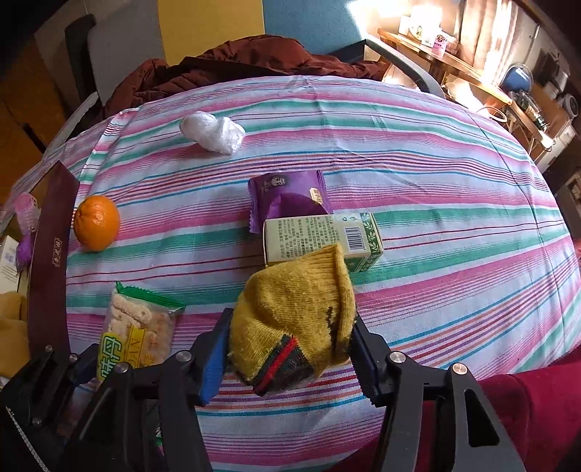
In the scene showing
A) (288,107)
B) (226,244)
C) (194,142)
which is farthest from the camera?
(288,107)

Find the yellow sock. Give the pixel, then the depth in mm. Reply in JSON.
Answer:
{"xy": [294, 312], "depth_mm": 93}

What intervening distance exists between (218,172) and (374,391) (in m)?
0.204

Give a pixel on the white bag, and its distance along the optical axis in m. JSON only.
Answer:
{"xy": [210, 132], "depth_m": 0.181}

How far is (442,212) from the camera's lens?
0.176 meters

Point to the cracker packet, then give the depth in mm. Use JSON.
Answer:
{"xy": [139, 326], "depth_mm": 116}

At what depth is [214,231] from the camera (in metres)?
0.168

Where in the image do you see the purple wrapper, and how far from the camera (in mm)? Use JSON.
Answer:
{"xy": [287, 196], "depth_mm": 145}

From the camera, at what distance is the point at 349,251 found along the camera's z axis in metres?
0.126

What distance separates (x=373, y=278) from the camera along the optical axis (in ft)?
0.500

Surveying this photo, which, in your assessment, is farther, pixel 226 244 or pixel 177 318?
pixel 226 244

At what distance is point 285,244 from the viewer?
129mm

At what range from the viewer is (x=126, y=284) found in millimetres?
147

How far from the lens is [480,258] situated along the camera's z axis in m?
0.156

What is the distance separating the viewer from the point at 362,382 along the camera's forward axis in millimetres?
78

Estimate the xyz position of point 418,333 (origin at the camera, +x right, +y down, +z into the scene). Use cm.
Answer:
(9.3, 5.7, 13.3)

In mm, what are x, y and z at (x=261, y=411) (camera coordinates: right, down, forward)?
(-18, 99, 115)

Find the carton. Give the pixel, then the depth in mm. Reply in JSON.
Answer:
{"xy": [319, 236], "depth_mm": 131}

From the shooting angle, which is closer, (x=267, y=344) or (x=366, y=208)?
(x=267, y=344)

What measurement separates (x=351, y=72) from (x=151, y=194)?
452 mm

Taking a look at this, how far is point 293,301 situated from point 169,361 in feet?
0.190

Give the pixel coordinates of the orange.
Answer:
(96, 222)

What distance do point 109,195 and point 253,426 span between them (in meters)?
0.261
